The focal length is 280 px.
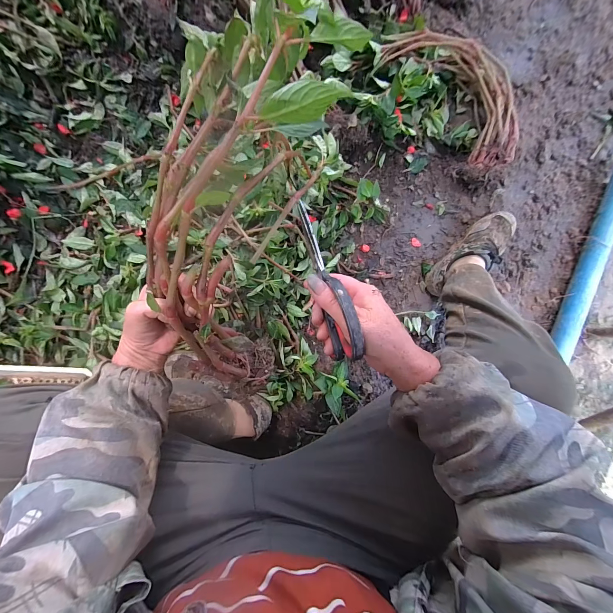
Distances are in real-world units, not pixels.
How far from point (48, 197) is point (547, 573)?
922mm

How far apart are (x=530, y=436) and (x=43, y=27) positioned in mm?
1057

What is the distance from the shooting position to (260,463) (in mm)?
385

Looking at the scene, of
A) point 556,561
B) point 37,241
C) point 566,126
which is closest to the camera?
point 556,561

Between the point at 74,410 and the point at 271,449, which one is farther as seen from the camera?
the point at 271,449

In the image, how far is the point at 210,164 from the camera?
0.855 ft

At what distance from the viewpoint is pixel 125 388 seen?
1.034ft

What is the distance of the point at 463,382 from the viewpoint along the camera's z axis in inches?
9.19

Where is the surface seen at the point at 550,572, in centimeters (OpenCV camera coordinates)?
(16.9, 18.4, 19.6)

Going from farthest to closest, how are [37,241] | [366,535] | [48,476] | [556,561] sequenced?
[37,241] > [366,535] > [48,476] > [556,561]

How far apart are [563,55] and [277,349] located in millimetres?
1057

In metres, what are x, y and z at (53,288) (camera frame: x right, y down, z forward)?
(-0.535, -0.038, 0.600)

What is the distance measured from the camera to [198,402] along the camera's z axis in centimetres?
47.0

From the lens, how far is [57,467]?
0.906 feet

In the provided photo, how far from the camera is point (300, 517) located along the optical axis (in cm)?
35.0

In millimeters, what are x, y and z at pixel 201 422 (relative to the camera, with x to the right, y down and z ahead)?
(-167, 184, 449)

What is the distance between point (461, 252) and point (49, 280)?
0.872 metres

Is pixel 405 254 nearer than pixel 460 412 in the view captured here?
No

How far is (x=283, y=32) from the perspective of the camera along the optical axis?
249mm

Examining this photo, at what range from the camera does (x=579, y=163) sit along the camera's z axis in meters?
0.792

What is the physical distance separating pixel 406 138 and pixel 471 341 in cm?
51.4

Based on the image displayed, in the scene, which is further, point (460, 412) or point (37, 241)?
point (37, 241)

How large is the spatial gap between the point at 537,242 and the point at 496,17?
586 mm
